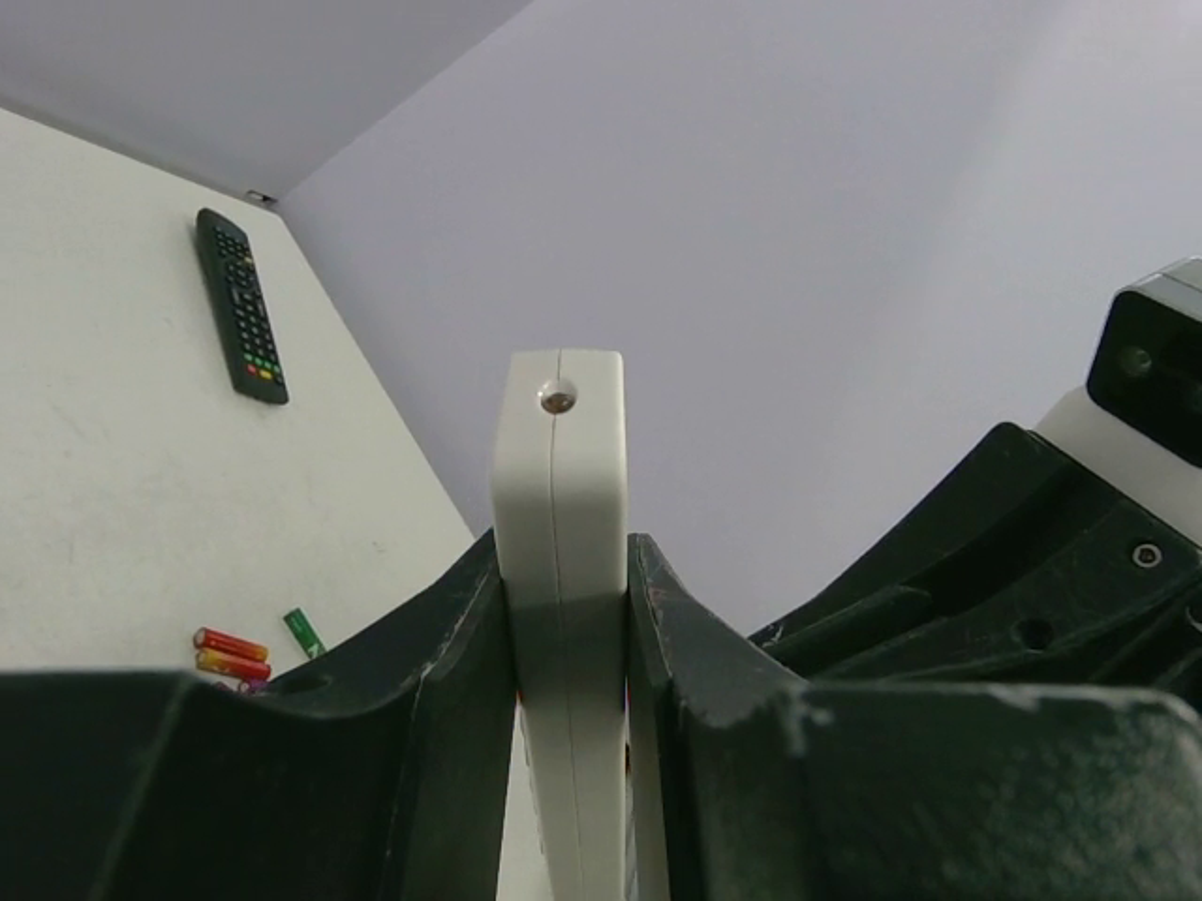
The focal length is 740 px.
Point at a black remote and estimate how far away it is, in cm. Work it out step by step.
Pixel: (235, 295)
Edges: (215, 313), (261, 301)
Span in the image = sqrt((261 - 215)^2 + (313 - 301)^2) = 48 px
True span: about 4.0 cm
Distance from the camera = focal length * true span / span in the image = 740 * 4.0 / 48 = 61.7 cm
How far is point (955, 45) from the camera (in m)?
0.693
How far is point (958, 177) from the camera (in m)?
0.699
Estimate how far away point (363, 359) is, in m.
0.787
